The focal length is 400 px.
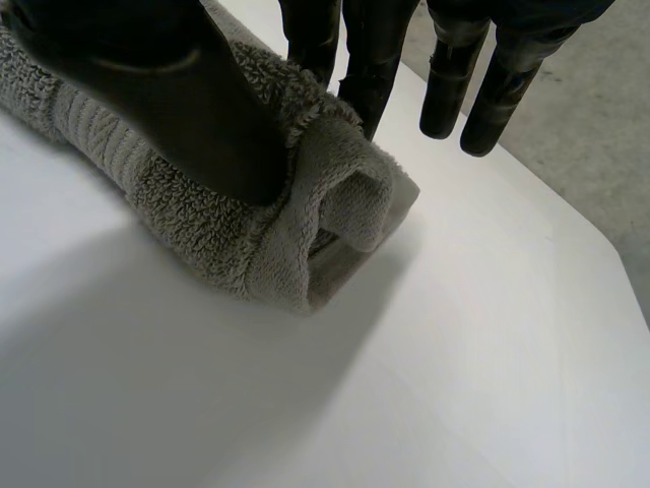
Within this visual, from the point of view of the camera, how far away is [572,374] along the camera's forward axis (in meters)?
0.302

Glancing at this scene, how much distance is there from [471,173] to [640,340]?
24.2 cm

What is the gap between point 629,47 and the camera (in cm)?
49.7

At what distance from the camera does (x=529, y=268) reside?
1.224 feet

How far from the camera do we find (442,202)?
1.241 feet

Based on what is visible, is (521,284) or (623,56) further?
(623,56)

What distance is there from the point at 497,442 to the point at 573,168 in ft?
1.589

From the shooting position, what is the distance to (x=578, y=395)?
292 millimetres

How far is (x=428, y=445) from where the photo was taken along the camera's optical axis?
0.209 meters

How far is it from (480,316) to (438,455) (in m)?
0.112

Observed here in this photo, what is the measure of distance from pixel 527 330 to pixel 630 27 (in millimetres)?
440

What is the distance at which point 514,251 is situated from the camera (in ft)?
1.250

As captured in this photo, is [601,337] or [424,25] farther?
[424,25]

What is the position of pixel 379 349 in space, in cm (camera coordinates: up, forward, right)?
(-6.1, 22.4, 3.2)

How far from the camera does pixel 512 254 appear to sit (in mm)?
375

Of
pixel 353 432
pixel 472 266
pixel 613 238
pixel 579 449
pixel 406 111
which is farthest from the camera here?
pixel 613 238

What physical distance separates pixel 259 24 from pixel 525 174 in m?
0.405

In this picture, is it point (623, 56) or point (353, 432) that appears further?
point (623, 56)

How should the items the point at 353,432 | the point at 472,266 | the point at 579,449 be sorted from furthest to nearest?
1. the point at 472,266
2. the point at 579,449
3. the point at 353,432

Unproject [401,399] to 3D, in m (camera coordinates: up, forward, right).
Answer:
(-0.085, 0.214, 0.043)

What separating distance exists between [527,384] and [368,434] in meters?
0.139

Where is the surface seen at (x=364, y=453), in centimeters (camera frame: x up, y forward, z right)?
(-10.0, 18.7, 2.0)

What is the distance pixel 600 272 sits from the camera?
0.464m
